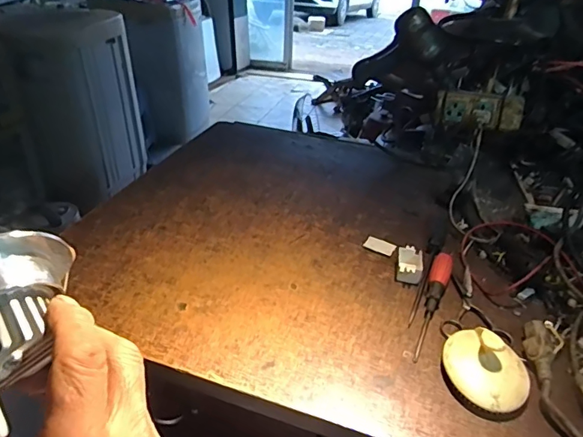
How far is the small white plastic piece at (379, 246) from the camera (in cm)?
62.9
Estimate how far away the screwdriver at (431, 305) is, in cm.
52.6
